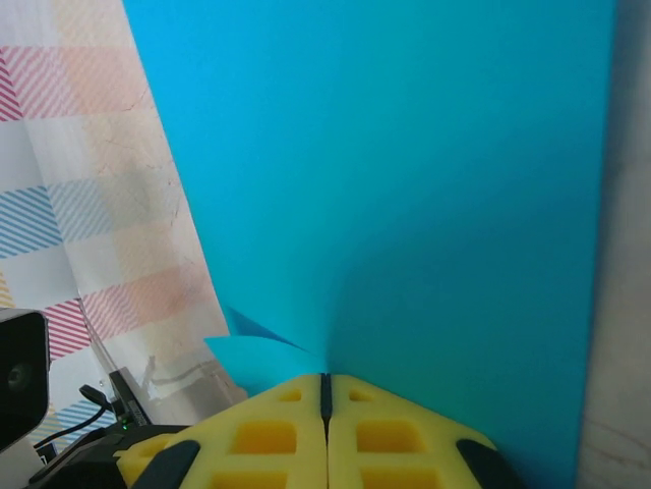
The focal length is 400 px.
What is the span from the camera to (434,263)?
0.06 m

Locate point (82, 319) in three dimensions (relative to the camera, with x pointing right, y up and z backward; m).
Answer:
(-0.369, -0.114, -0.614)

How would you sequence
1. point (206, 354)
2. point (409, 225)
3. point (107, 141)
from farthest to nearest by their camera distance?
point (107, 141) → point (206, 354) → point (409, 225)

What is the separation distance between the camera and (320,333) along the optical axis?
0.09 m

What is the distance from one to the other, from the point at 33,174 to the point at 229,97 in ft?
1.89

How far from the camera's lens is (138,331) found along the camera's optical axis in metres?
0.28

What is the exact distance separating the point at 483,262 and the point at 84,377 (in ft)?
2.40

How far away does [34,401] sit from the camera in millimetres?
141

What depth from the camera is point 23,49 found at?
0.32m

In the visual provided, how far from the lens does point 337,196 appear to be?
73 millimetres

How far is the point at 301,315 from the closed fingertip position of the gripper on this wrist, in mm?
20

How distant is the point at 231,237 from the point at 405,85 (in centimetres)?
6.9

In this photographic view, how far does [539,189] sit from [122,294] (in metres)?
0.29

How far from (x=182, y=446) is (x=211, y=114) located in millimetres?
71

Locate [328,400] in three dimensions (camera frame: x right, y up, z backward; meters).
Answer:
(0.001, -0.029, -0.076)

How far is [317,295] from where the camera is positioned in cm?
8.8

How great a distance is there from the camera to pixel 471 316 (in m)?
0.06

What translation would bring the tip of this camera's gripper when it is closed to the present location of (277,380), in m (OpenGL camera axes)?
(-0.014, -0.005, -0.026)

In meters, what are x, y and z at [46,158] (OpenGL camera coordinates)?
(-0.279, 0.089, -0.403)

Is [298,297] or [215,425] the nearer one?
[215,425]

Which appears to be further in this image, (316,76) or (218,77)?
(218,77)

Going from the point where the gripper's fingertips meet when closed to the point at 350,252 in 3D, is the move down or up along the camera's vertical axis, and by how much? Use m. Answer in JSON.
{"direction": "up", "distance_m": 0.034}

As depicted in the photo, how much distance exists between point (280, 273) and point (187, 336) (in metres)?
0.11

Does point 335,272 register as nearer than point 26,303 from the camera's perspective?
Yes

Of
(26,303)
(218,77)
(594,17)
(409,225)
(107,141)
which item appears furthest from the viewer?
(26,303)

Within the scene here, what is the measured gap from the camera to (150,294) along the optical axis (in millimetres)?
217

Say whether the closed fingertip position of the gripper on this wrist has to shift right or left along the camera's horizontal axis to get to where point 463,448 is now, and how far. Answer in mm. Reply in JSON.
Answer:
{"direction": "right", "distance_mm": 20}
